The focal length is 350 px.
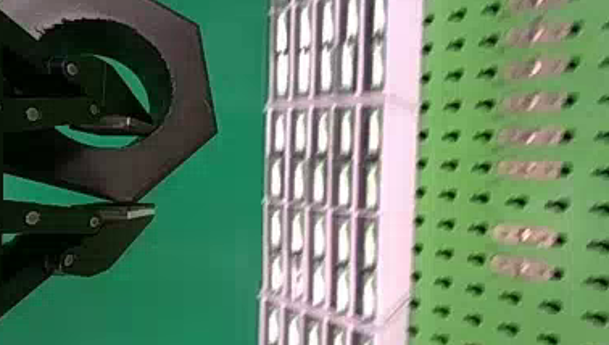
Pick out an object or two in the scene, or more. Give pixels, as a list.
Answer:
- nut (186, 92)

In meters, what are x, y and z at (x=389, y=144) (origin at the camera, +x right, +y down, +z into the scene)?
(0.122, -0.041, 0.509)

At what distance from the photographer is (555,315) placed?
51.1cm

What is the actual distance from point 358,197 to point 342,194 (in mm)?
26

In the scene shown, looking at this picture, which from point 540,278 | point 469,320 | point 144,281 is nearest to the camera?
point 144,281

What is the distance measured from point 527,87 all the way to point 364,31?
0.845ft

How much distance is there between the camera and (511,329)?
54.9cm

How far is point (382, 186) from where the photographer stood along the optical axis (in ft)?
1.626

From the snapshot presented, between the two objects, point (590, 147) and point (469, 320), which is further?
point (469, 320)

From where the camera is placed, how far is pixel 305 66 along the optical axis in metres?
0.558

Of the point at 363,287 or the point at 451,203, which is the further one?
the point at 451,203

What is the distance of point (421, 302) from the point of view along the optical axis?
61.8cm

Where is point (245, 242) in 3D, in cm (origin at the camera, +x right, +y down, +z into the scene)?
(-10.0, 11.8, 58.8)

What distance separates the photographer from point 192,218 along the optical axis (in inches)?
19.70

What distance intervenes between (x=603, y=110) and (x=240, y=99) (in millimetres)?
515

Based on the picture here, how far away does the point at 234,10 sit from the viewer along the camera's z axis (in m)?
0.530

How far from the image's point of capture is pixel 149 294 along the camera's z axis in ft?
1.481

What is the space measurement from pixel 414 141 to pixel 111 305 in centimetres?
50.9
